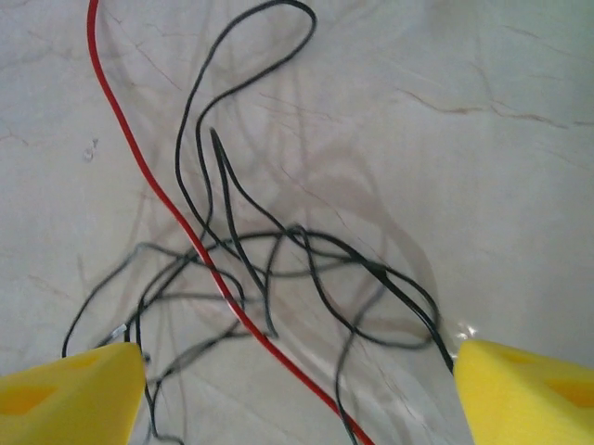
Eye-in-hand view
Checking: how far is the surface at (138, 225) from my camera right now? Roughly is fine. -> 164 millimeters.
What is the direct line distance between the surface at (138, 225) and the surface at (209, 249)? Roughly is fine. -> About 37 millimeters.
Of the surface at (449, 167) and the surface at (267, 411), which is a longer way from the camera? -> The surface at (267, 411) is the more distant one.
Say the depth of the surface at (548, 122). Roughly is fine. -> 121 millimeters.
